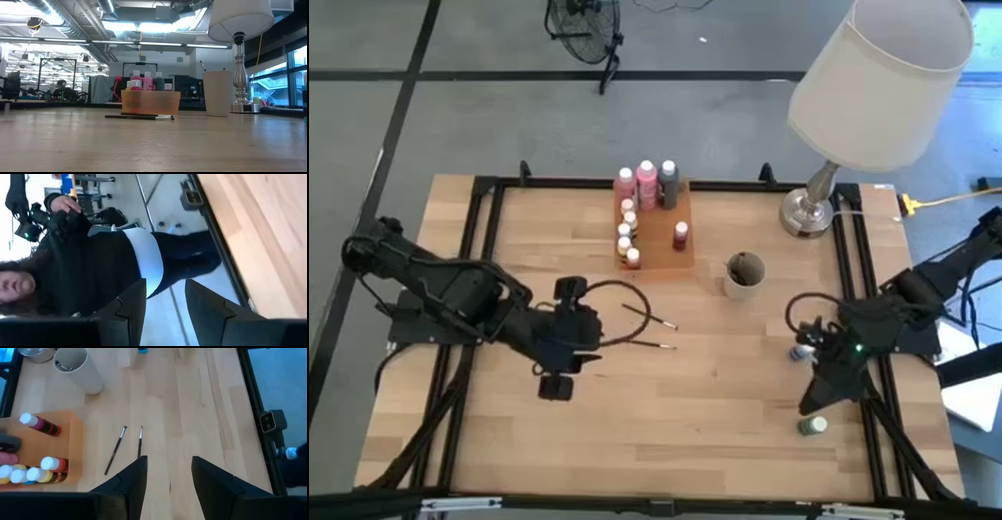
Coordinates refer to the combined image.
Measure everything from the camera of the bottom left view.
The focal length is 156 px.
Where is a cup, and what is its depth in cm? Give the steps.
Pixel: (79, 369)
Endpoints: (70, 381), (89, 357)
Apparent span = sqrt((89 - 70)^2 + (381 - 357)^2) = 31 px
True span ≈ 7.5 cm
Depth = focal length * true span / apparent span = 156 * 7.5 / 31 = 37.7 cm
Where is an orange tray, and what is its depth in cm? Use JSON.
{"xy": [72, 450], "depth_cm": 36.6}
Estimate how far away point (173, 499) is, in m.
0.37
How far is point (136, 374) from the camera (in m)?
0.48
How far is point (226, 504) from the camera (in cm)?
6.3
